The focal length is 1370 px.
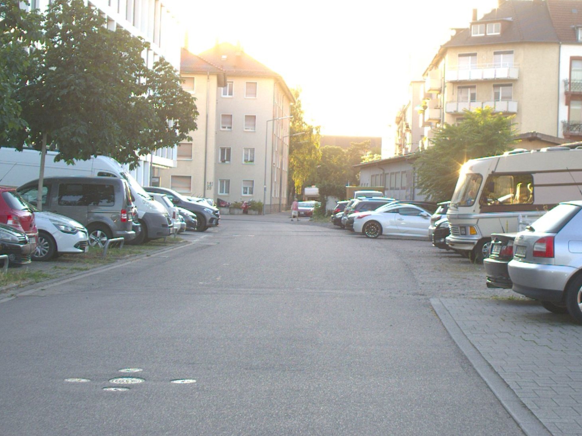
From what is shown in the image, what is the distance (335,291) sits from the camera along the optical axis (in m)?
20.3

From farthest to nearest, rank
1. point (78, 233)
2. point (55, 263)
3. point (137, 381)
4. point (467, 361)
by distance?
point (78, 233) > point (55, 263) > point (467, 361) > point (137, 381)

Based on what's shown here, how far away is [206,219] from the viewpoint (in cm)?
5110

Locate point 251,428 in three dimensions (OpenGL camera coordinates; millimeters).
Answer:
(-253, -1332, -8743)

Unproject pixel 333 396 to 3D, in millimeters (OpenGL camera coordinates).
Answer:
(311, -1319, -10195)

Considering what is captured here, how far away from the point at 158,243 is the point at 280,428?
91.1 ft

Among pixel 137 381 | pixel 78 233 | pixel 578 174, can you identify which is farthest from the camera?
pixel 578 174

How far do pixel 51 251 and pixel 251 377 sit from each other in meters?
17.5

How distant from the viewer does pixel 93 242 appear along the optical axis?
2837 centimetres

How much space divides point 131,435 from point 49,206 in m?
20.9

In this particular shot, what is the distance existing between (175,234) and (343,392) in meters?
30.4

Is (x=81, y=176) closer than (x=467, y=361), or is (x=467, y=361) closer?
(x=467, y=361)

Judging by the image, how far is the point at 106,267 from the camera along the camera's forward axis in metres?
26.1

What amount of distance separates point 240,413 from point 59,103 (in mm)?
21803

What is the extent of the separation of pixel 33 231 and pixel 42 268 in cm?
76

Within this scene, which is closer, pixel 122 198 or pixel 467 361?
pixel 467 361

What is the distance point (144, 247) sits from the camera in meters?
33.9

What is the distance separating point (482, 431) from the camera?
8.90 metres

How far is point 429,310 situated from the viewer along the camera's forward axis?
1717cm

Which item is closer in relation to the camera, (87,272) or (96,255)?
(87,272)

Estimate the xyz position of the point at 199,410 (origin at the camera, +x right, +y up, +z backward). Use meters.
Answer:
(-0.62, -1.29, -9.28)

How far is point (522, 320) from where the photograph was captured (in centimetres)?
1579

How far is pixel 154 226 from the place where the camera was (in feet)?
125
